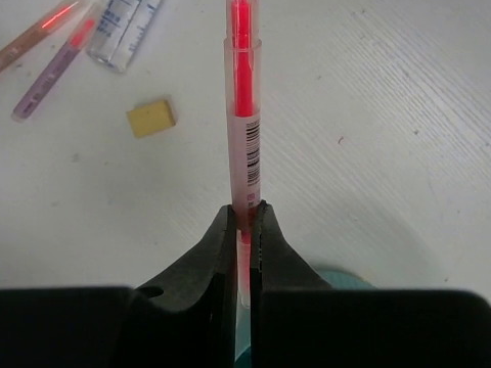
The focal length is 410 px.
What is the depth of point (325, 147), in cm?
32.3
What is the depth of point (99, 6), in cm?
32.1
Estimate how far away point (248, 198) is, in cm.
13.2
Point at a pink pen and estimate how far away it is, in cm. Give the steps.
Position in the image: (81, 36)
Opposite edges: (16, 120), (101, 7)
Apparent size = √((101 - 16)² + (120 - 7)²) = 141 px
Actual size ≈ 11.7 cm
Depth = focal length × actual size / apparent size = 410 × 11.7 / 141 = 34.0 cm
